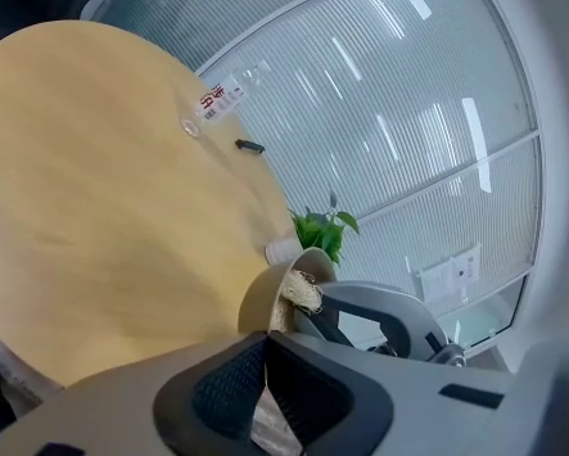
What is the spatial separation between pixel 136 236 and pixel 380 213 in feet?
3.487

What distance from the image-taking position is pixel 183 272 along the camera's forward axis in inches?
9.27

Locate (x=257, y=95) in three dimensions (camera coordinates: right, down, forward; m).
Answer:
(-0.119, -0.650, 0.843)

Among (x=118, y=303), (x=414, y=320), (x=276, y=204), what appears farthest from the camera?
(x=276, y=204)

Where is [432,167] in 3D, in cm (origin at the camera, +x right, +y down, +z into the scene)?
(76.8, -31.3, 87.5)

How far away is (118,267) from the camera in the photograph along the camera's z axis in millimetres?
159

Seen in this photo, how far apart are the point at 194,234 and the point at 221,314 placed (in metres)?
0.132

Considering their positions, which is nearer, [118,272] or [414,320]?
[414,320]

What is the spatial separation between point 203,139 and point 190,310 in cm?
41.7

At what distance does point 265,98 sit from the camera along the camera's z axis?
845 mm

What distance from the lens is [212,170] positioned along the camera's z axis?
42.5 centimetres

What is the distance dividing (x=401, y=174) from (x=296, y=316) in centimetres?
102.5

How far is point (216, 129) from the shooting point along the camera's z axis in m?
0.556

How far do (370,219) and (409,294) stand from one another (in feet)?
3.171

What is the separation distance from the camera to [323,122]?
86.7 cm

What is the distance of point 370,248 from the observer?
42.21 inches

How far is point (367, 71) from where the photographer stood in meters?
0.746

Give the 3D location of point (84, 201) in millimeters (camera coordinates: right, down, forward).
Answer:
(-215, -32, 146)

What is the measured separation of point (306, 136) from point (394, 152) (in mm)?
444

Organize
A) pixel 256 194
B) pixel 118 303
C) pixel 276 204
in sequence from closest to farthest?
pixel 118 303, pixel 256 194, pixel 276 204

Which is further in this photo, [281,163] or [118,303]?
[281,163]

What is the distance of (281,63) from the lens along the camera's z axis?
77.4 centimetres
